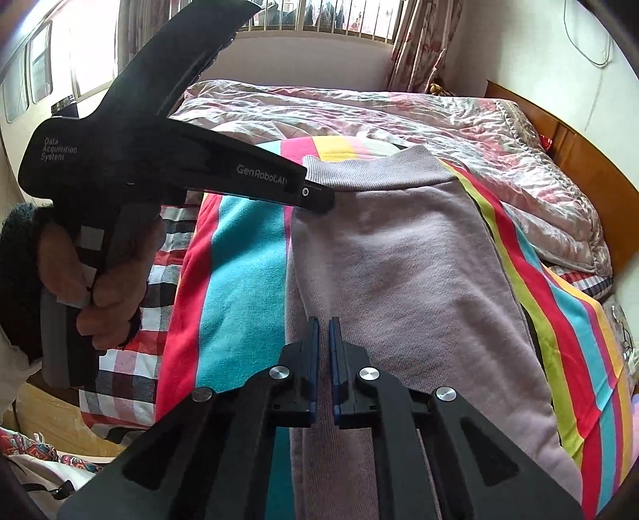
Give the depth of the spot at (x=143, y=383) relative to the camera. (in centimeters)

The camera sees the spot at (x=143, y=383) at a depth of 26.9 centimeters.

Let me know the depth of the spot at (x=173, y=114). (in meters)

From the lens, the spot at (x=173, y=114) is about 0.726 meters away.

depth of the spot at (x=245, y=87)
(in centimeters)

The estimated depth of the spot at (x=245, y=87) from the camera is 92.2 centimeters.

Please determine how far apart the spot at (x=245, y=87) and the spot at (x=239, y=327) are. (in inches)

The vector from the spot at (x=245, y=87) to the spot at (x=239, y=327) has a length of 48.3 inches.

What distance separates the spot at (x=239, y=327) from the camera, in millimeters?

Along the camera's viewing axis, the spot at (x=239, y=327) is 154 millimeters out.

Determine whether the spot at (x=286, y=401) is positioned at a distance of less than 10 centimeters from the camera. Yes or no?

Yes.

